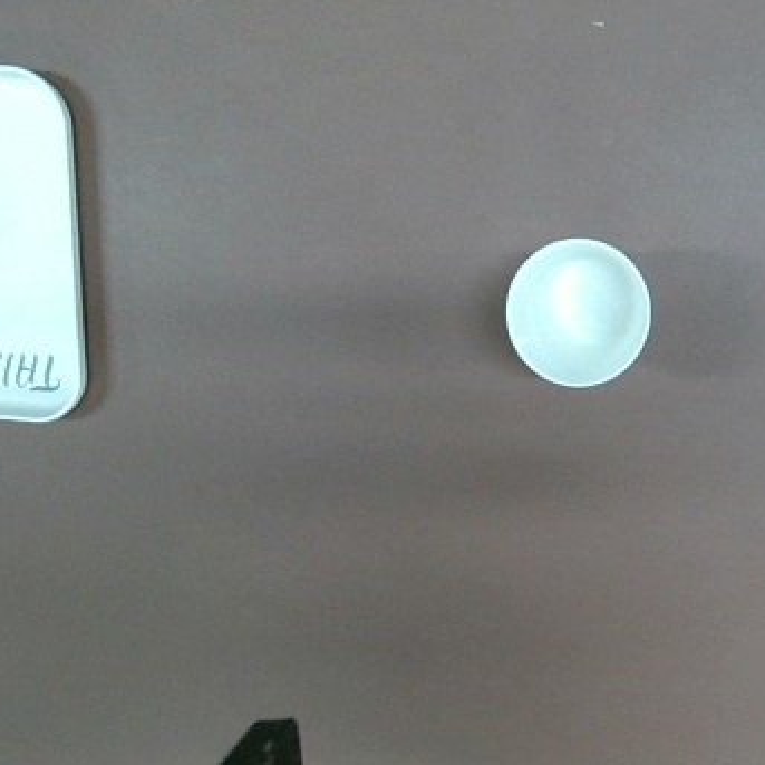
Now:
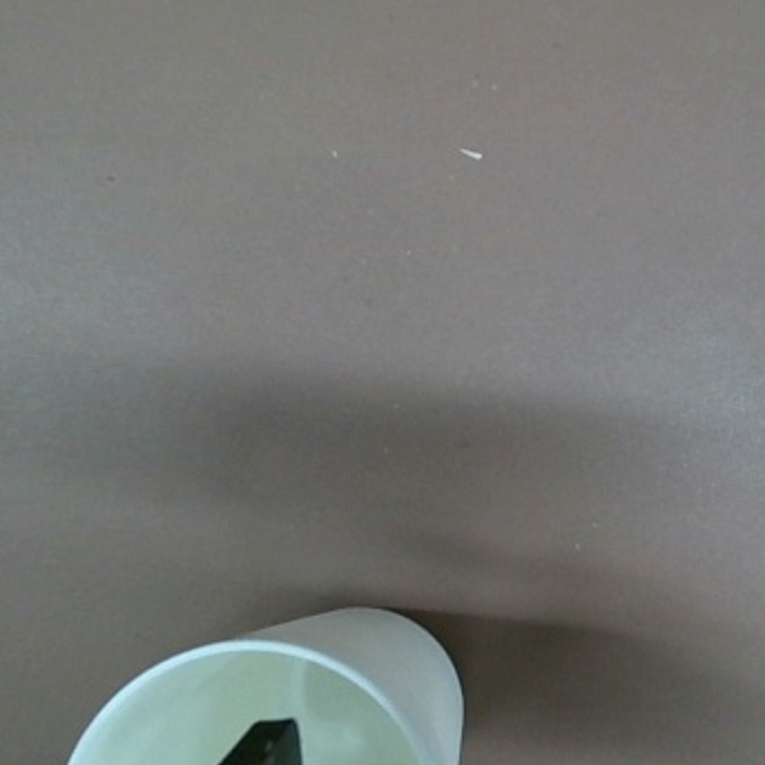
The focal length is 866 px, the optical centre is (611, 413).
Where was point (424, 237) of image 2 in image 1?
[584, 72]
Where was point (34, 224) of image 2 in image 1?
[399, 99]
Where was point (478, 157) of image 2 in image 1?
[603, 26]
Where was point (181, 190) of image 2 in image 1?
[464, 70]
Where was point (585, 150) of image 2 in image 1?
[655, 12]
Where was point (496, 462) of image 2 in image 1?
[636, 177]
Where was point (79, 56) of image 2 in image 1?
[402, 11]
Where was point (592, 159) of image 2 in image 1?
[659, 16]
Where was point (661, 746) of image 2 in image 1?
[733, 299]
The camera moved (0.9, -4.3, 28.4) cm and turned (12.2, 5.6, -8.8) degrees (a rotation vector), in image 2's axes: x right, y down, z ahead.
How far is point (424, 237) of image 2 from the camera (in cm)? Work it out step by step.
In image 1: (584, 72)
Lens distortion: small
Without the rotation = (584, 72) rotated by (-12.2, -5.6, 8.8) degrees = (539, 263)
Shift in x = 539 - 424 = 115 px
Pixels from centre = 539 - 611 = -72 px
Depth = (focal length × move right - pixels from centre × move ahead) / shift = (866 × 0.9 - (-72) × 28.4) / 115 = (779.4 - (-2044.8)) / 115 = 2824.2 / 115 = 24.6 cm
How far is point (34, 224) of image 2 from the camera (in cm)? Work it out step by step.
In image 1: (399, 99)
Lens distortion: too large to triangulate
Depth by eye ≈ 24.4 cm
